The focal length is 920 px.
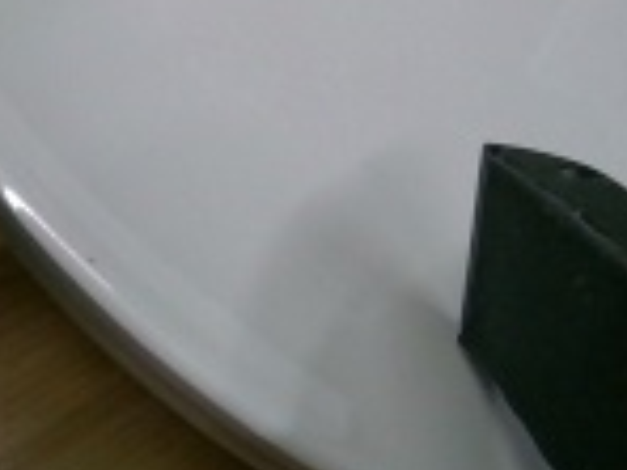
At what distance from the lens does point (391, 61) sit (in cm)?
13.2

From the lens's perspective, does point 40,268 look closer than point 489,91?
Yes

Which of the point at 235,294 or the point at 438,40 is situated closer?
the point at 235,294

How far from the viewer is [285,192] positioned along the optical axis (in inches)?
4.19

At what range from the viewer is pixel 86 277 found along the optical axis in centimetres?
8.2

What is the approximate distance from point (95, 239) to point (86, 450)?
0.032 metres

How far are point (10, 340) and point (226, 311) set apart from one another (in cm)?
3.4

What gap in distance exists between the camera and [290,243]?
4.04 inches

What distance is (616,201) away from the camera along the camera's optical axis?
88mm

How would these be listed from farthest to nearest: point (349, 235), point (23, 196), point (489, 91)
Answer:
point (489, 91), point (349, 235), point (23, 196)

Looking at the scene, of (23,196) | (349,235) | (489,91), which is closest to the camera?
(23,196)

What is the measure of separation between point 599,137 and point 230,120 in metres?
0.062

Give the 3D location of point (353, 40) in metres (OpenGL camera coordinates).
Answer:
(0.005, 0.028, -0.131)

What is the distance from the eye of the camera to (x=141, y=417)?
11.4cm

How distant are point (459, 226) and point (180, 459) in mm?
44

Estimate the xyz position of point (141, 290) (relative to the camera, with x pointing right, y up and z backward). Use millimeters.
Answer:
(-17, -5, -90)

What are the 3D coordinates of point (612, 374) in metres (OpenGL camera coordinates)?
(0.023, -0.011, -0.080)

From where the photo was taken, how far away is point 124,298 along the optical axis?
0.272 ft

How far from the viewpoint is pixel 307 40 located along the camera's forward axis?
12.6 cm

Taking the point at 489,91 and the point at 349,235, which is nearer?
the point at 349,235

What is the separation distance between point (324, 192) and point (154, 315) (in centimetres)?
3.3

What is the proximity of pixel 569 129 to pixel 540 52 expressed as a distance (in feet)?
0.051

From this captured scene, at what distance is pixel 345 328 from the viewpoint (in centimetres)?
9.9
